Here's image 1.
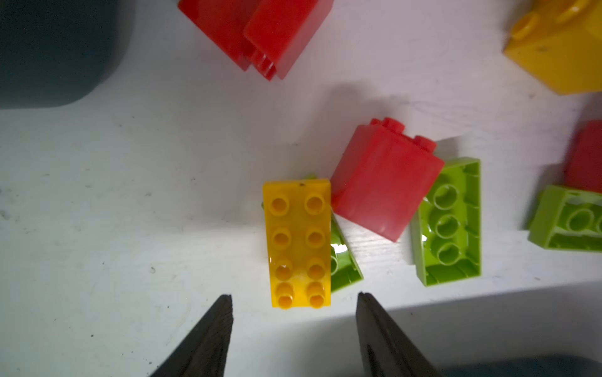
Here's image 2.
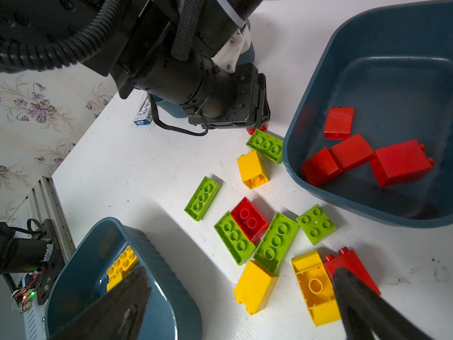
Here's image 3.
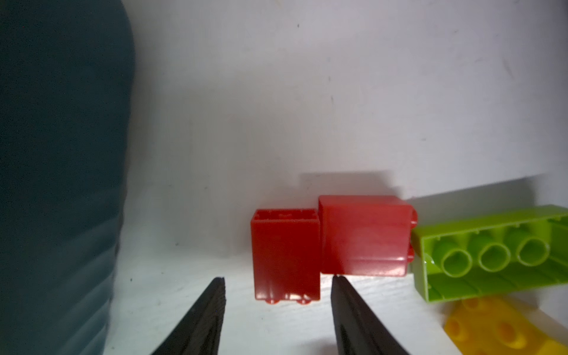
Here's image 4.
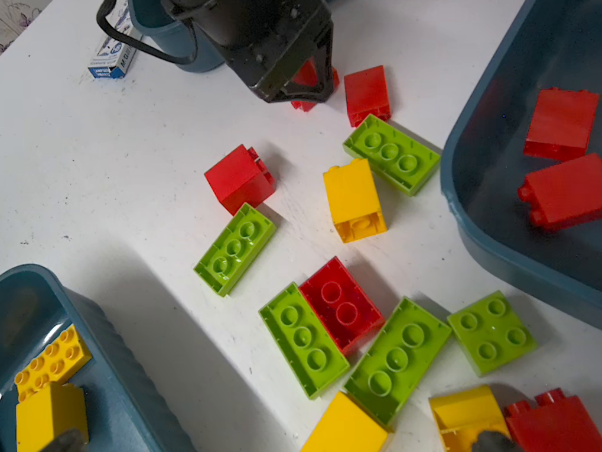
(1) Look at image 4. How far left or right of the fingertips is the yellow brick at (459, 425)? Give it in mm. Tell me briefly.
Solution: Roughly 94 mm right.
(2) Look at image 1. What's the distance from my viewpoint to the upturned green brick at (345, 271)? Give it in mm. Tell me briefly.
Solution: 125 mm or so.
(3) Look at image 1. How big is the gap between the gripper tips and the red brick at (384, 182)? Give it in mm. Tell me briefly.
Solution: Around 64 mm, I'd say.
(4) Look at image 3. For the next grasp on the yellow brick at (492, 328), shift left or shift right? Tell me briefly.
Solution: Right.
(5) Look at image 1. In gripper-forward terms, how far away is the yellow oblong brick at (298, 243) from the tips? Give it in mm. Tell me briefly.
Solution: That'd be 20 mm.
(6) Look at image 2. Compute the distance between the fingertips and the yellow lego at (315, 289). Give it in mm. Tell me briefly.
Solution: 145 mm.
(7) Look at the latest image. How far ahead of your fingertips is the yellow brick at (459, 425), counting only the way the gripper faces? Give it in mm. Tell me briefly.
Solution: Roughly 73 mm.
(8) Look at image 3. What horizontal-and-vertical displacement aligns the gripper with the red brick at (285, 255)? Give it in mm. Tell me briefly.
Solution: Move the gripper 3 mm right and 16 mm up.
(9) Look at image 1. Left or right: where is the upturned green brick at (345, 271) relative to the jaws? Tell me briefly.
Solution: The answer is right.
